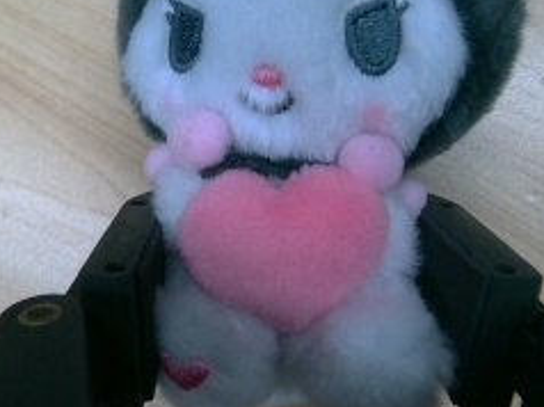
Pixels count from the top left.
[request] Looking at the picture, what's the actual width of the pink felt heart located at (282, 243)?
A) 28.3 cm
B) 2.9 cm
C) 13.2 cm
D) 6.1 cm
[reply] B)
